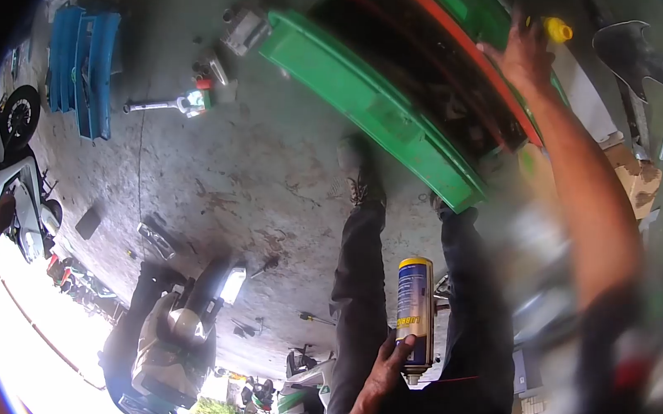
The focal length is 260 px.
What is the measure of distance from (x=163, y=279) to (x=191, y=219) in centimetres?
88.5

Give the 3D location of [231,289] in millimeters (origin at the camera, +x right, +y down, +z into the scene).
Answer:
(-674, 532, 1533)

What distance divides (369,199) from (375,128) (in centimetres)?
26.1

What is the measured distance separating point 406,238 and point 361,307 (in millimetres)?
487

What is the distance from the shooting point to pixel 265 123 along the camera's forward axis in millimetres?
726

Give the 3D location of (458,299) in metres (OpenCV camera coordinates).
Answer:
(0.261, 0.194, 0.458)

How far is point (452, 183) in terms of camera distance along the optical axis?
0.490 meters

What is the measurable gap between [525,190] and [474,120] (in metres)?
0.326

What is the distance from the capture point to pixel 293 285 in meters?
1.364

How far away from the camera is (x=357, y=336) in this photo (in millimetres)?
441

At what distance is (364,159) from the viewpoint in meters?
0.693

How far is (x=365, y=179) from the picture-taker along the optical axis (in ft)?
2.278

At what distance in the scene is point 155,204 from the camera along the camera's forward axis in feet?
3.603

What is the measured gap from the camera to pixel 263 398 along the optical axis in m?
4.366

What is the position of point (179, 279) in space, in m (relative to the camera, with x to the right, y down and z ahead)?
(-1.174, 0.525, 1.628)

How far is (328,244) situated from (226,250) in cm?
55.7

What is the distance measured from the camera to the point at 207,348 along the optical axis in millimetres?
965
